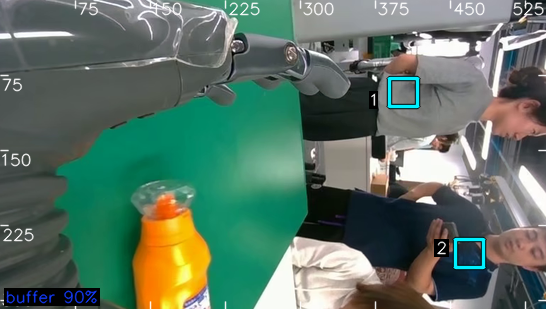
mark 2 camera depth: 1.25 m
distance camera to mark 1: 1.09 m
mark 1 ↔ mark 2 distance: 0.73 m
